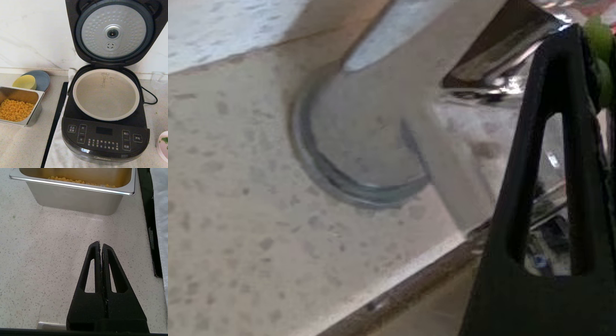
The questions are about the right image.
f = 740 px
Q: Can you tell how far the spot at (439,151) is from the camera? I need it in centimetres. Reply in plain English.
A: Seen from the camera, the spot at (439,151) lies at a depth of 19.9 cm.
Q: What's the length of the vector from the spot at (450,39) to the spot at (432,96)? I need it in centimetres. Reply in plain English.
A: The 3D distance between the spot at (450,39) and the spot at (432,96) comes to 1.8 cm.
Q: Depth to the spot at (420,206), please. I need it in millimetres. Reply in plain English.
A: The depth of the spot at (420,206) is 257 mm.
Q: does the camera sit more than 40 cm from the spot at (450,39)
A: nope
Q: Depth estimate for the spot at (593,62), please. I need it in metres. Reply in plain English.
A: Looking through the camera, the spot at (593,62) is about 0.119 m away.
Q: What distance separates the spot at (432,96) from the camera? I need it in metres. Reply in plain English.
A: The range from the camera to the spot at (432,96) is 0.198 m.
